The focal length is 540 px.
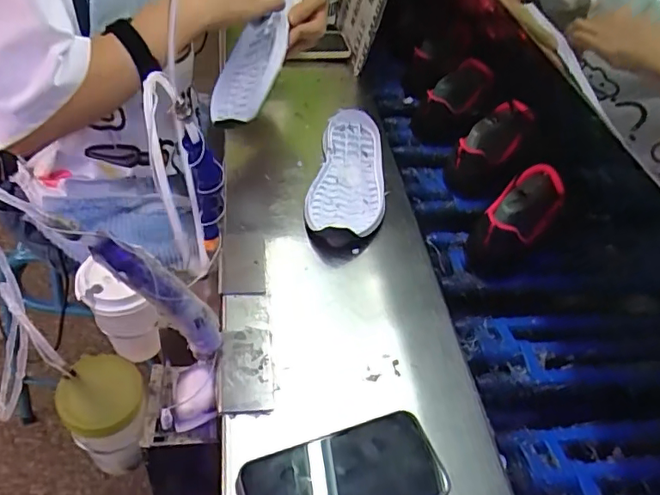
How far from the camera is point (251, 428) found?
469 millimetres

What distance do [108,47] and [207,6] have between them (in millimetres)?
128

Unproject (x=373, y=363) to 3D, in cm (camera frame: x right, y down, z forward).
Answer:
(4.3, 11.5, 53.1)

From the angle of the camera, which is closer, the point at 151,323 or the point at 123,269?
the point at 123,269

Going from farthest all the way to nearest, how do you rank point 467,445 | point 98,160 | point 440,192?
point 440,192
point 98,160
point 467,445

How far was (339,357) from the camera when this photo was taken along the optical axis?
530 millimetres

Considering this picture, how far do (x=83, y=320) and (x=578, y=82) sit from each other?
0.91m

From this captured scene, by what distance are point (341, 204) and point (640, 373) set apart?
40.4 centimetres

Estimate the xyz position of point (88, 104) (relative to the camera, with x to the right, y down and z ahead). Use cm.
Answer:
(-25.0, -14.8, 55.6)

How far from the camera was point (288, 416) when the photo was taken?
1.584 ft

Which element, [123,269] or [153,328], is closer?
[123,269]

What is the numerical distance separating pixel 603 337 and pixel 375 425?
35.3 centimetres

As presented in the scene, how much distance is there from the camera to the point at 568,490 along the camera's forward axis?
50.7 cm

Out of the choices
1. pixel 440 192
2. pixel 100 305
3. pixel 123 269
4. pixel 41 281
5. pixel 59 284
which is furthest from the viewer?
pixel 41 281

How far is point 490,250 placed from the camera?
701mm

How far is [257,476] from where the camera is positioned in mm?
428

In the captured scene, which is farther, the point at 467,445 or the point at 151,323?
the point at 151,323

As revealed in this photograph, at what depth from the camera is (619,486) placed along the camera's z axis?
51.9cm

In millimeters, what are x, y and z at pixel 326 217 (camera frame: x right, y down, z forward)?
(-5, -37, 663)

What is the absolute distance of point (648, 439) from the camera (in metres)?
0.56

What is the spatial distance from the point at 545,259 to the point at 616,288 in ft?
0.40

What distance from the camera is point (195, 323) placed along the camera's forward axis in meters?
0.48

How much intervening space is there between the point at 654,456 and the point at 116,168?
72.0 cm
